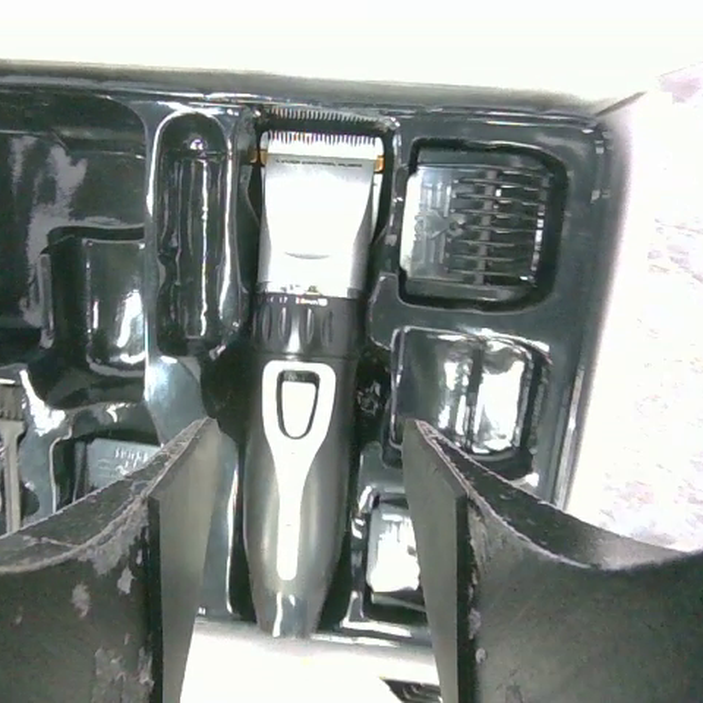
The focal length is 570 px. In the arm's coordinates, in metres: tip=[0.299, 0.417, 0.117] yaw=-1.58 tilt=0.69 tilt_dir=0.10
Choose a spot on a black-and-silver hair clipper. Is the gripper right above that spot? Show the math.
Black-and-silver hair clipper: pixel (318, 176)
Spot straight below the gripper: (325, 386)
Offset right in the image ≈ -0.003 m
Offset up in the image ≈ 0.071 m
Image right, in the arm's axes = (cos(yaw), sin(yaw)) = (cos(-1.58), sin(-1.58)) = (-0.009, -1.000)
Image up, in the arm's axes = (-sin(yaw), cos(yaw)) = (1.000, -0.009)
Move = offset right · image right + offset up · image up = -0.003 · (-0.009, -1.000) + 0.071 · (1.000, -0.009) = (0.071, 0.002) m
Goal = tip + move = (0.299, 0.417) + (0.071, 0.002) = (0.370, 0.419) m
Distance to move = √(0.071² + 0.002²) = 0.071 m
Lined up (within 0.02 m)? 0.071 ≥ 0.02, so no
